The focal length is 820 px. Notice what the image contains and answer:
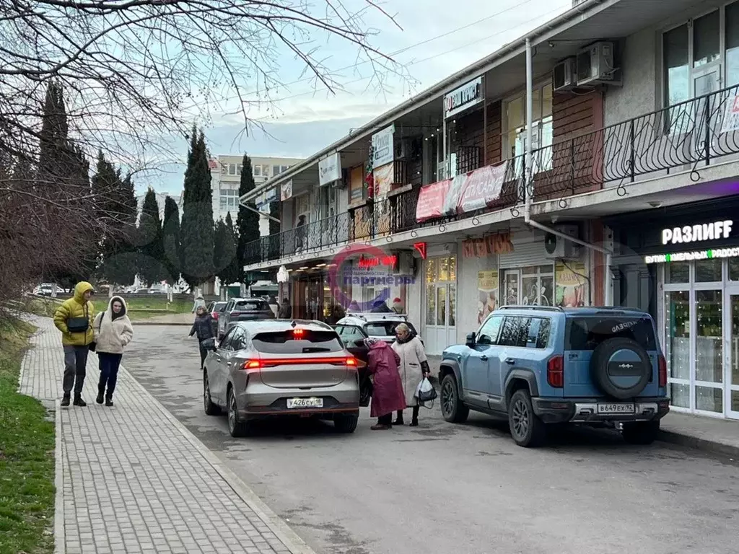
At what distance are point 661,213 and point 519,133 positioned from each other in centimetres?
590

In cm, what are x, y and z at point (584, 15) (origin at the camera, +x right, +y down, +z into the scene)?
(361, -439, 1371)

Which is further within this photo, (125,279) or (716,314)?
(125,279)

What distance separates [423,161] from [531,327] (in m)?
13.9

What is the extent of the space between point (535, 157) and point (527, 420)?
312 inches

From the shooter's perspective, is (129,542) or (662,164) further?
(662,164)

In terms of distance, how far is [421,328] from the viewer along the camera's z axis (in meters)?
25.2

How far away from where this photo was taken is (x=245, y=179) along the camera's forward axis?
2598 inches

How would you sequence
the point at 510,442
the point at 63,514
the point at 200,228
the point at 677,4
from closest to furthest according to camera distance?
the point at 63,514 < the point at 510,442 < the point at 677,4 < the point at 200,228

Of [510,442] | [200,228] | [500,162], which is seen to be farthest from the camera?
[200,228]

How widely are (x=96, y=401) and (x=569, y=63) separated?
1100cm

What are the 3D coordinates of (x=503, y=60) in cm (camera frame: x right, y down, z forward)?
(265, -427, 1614)

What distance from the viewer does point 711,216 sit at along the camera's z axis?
12.9m

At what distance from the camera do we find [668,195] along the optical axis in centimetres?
1244

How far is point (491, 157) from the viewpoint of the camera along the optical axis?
2047 centimetres

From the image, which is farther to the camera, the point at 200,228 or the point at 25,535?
the point at 200,228

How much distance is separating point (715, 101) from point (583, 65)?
150 inches

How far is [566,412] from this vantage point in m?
10.3

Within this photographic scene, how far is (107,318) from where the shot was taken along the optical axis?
13.7 meters

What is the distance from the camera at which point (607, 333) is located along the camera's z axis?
10.5 meters

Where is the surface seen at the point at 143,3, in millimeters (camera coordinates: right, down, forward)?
(-1332, -1613, 4809)

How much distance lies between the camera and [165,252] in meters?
68.9

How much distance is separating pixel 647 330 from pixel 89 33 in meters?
8.11
